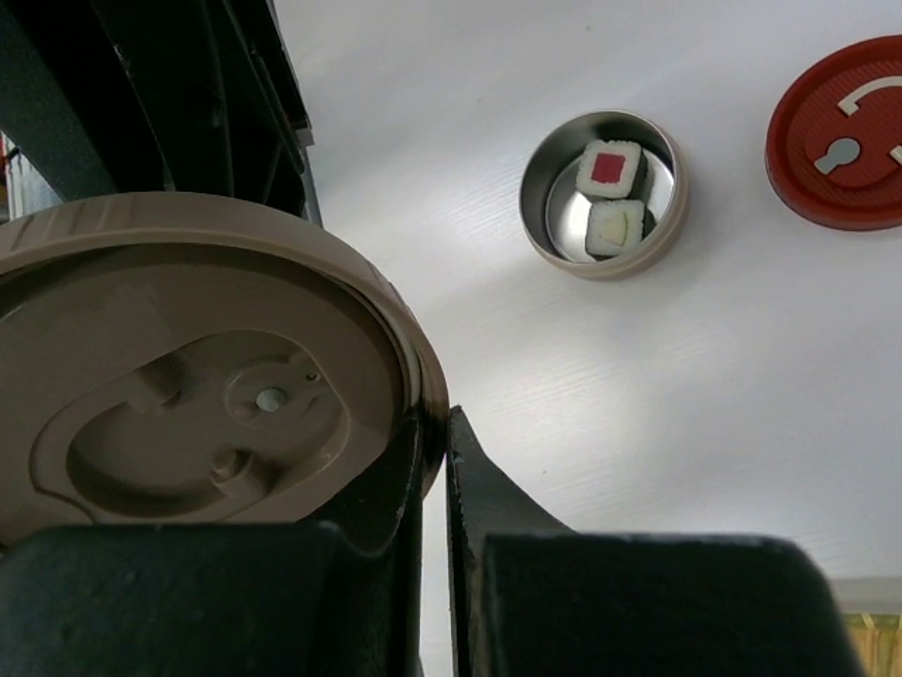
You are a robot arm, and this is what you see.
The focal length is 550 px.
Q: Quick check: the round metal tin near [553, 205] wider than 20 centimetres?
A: No.
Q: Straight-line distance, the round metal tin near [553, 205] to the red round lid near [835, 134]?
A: ~18.5 centimetres.
